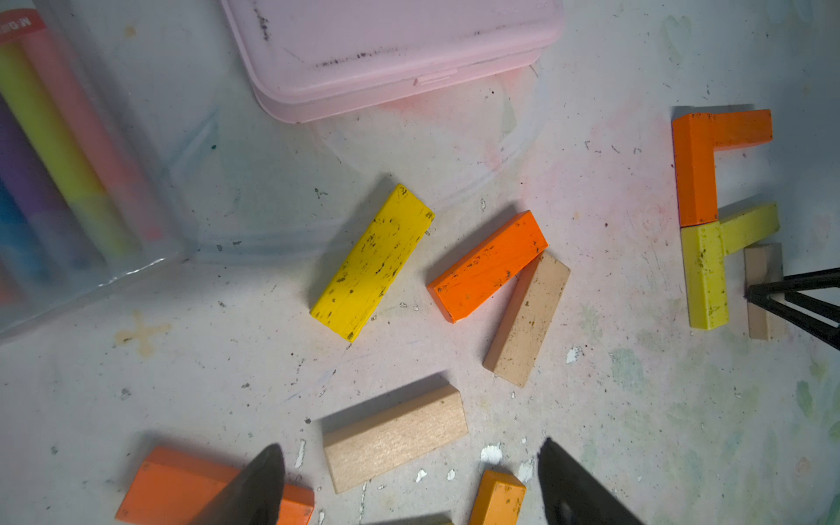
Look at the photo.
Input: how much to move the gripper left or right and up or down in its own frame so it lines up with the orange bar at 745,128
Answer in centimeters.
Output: Aligning the claw with the orange bar at 745,128 in the gripper frame takes 30.2cm to the right and 8.3cm up.
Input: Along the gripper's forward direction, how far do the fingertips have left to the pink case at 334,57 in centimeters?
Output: That'd be 11.7cm.
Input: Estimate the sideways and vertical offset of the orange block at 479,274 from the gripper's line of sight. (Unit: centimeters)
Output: 4.5cm to the right and 0.3cm up, then it's aligned.
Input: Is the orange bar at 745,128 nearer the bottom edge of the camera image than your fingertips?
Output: No.
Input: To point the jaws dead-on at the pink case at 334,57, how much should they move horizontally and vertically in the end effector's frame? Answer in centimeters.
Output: Aligning the claw with the pink case at 334,57 in the end effector's frame takes 3.9cm to the left and 11.5cm up.
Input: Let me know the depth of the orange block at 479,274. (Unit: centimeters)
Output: 19.4cm or so.
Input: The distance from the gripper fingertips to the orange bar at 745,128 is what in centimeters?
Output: It measures 39.0cm.
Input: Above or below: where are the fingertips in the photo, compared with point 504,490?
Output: The fingertips appear above point 504,490 in the photo.
